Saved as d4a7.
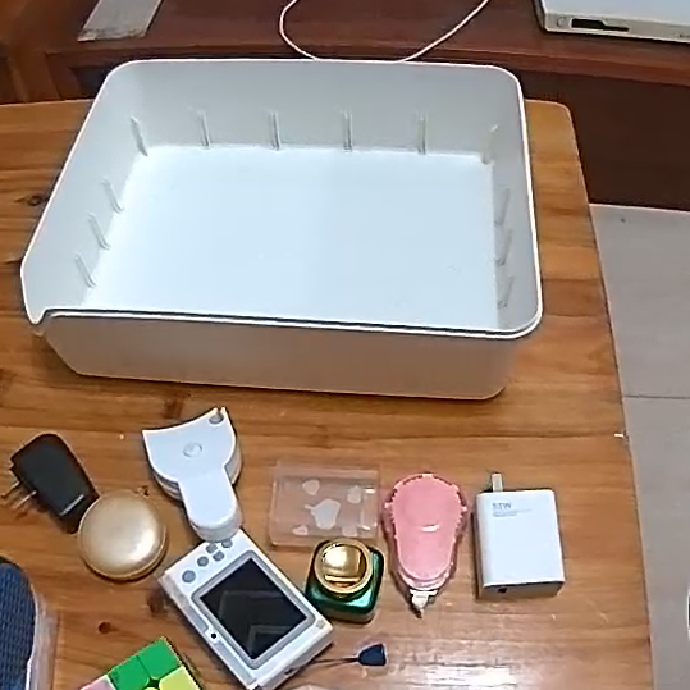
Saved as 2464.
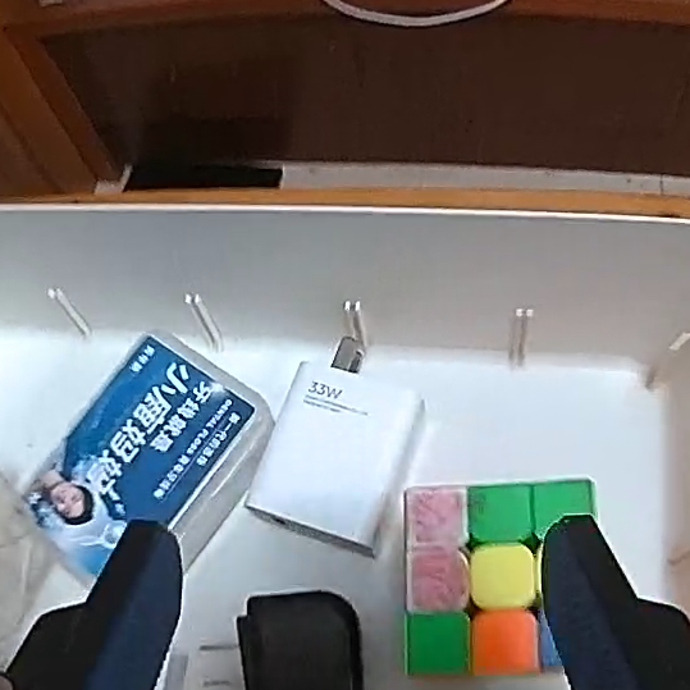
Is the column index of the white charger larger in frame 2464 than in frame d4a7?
no

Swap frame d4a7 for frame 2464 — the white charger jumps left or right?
left

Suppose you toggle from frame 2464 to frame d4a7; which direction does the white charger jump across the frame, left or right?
right

